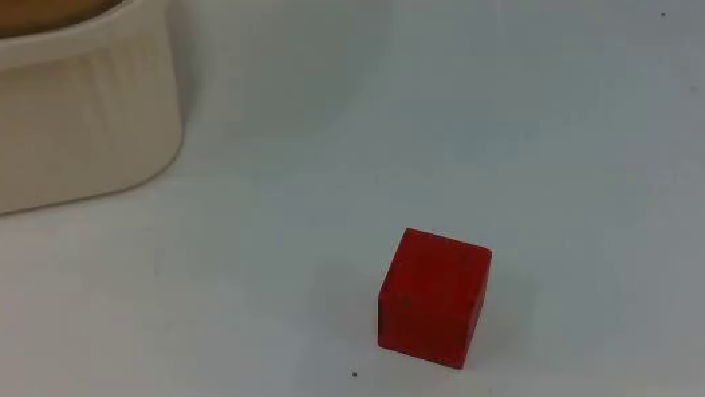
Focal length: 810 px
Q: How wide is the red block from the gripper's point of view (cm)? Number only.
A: 5.1
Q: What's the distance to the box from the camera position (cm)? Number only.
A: 45.4
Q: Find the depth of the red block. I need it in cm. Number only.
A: 41.0
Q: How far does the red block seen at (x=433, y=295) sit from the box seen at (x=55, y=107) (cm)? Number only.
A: 23.4
